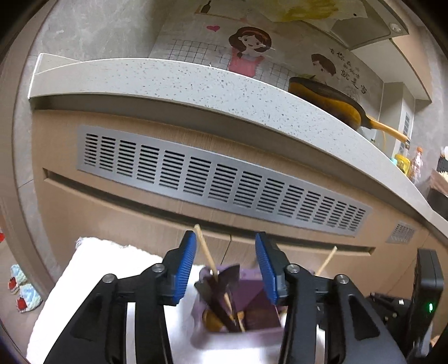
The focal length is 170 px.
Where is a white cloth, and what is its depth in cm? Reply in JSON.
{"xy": [95, 258], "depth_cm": 23.1}
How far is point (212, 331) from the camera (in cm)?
12.4
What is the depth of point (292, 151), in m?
0.233
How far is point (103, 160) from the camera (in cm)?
22.4
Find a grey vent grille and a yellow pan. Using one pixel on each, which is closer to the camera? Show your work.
Grey vent grille: pixel (162, 167), depth ~ 23.3 cm
Yellow pan: pixel (318, 94), depth ~ 38.9 cm
Compare the depths: 23.3 < 38.9
Answer: grey vent grille
